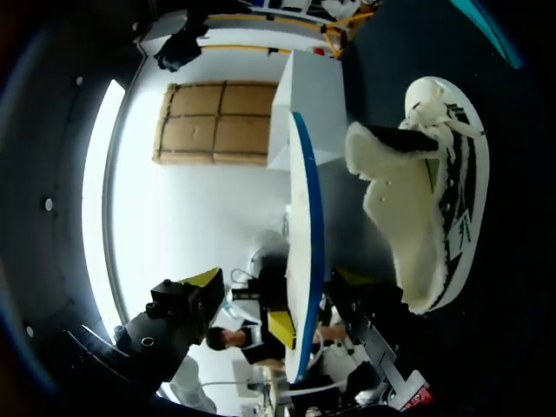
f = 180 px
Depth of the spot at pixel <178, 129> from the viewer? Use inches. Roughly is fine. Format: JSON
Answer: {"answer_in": 54}
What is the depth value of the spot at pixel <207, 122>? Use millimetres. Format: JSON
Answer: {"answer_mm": 1402}
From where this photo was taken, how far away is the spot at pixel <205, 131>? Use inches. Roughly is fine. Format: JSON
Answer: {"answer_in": 55}
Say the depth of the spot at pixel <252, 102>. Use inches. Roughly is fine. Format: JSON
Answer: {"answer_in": 56}
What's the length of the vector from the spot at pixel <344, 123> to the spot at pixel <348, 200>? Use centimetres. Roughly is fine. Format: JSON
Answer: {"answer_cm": 18}
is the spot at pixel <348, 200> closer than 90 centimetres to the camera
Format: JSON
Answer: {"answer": true}
